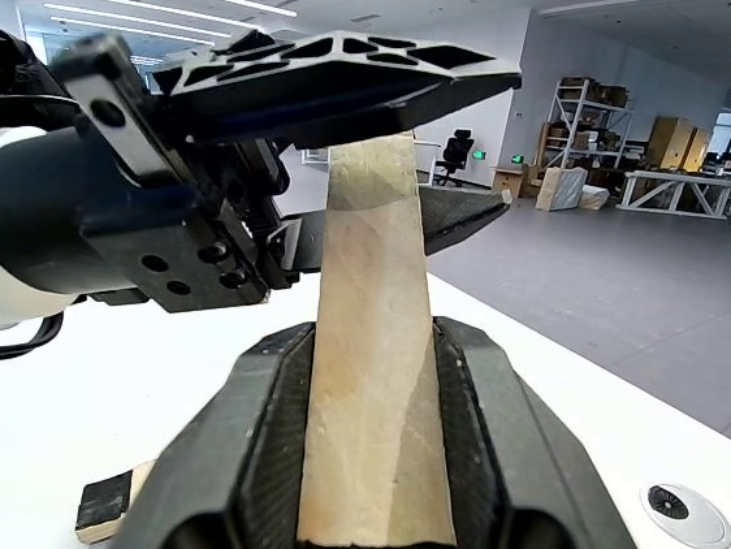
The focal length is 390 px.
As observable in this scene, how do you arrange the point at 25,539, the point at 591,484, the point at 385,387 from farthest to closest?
1. the point at 25,539
2. the point at 385,387
3. the point at 591,484

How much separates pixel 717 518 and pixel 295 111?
1.244 ft

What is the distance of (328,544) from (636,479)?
1.096ft

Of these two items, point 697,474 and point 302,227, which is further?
point 697,474

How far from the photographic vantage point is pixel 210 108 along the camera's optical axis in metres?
0.101

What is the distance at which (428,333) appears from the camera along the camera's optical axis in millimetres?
94

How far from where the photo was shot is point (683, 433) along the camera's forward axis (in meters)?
0.348

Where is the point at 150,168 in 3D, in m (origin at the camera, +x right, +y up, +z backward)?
(-0.055, 0.027, -0.104)

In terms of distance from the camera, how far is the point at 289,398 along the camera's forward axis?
0.073 m

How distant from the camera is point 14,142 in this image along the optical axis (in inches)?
5.11

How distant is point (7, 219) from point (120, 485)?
19.9 cm

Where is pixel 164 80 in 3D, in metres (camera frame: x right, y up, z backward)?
(-0.052, 0.050, -0.108)

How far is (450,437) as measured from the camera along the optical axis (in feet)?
0.242

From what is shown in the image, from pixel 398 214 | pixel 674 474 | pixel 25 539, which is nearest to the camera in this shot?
pixel 398 214

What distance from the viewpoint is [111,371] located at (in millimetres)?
375

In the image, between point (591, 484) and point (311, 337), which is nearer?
point (591, 484)

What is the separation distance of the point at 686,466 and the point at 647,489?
2.25 inches

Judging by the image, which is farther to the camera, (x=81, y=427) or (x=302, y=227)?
(x=81, y=427)

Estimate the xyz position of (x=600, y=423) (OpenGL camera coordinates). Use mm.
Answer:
(216, -137, -355)

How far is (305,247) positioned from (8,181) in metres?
0.092

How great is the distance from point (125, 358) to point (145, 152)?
372mm

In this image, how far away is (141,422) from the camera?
31.5 centimetres

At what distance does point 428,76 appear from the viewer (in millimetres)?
97
